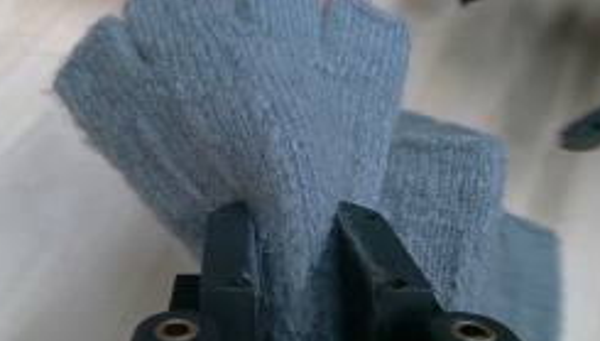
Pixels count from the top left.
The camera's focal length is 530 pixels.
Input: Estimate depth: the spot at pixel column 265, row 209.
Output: 9.6 cm
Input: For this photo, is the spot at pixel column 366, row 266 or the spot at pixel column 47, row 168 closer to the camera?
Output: the spot at pixel column 366, row 266
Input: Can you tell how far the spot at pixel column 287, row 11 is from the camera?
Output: 12.6 cm
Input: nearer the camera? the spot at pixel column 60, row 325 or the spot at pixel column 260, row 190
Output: the spot at pixel column 260, row 190
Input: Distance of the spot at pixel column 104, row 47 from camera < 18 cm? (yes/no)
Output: yes
